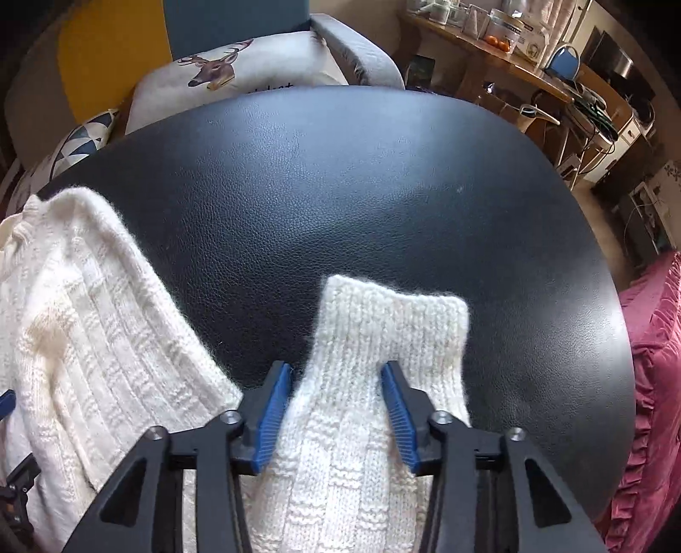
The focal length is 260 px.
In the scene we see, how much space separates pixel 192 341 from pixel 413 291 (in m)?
0.106

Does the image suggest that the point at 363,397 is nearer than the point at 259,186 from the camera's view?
Yes

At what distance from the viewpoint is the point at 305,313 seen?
11.5 cm

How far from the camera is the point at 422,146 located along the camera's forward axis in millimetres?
163

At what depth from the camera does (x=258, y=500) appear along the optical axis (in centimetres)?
7.7

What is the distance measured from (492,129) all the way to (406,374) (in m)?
0.258

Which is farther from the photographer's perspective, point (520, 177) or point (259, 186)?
point (520, 177)

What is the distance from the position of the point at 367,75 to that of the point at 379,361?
0.370 metres

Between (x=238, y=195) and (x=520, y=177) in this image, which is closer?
(x=238, y=195)

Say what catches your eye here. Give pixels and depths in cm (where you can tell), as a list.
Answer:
- cluttered wooden desk (525, 69)
- table (340, 179): 14.3 cm

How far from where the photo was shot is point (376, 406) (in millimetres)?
102

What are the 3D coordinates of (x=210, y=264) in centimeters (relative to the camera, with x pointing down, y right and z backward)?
(-1.6, -6.2, -12.0)

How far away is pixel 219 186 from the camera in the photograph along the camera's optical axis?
0.452 feet

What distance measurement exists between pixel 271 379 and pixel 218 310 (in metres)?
0.042

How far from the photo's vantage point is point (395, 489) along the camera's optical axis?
0.276 feet

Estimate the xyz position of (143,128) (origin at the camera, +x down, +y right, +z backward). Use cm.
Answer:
(-16.5, -18.7, -16.5)

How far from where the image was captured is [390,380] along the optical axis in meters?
0.097

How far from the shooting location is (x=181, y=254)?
0.121 metres
